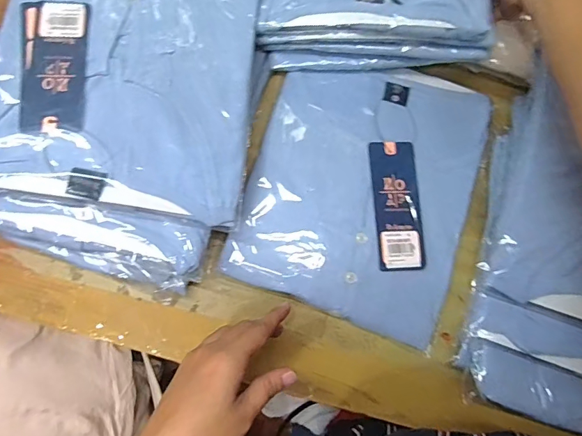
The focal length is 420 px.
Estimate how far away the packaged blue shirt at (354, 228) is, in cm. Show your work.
Endpoints: (412, 71), (325, 312)
Actual size ≈ 24.7 cm
Size in pixels = √((412 − 325)² + (312 − 71)²) = 256 px
Depth = focal length × actual size ÷ size in pixels = 420 × 24.7 ÷ 256 = 40.5 cm
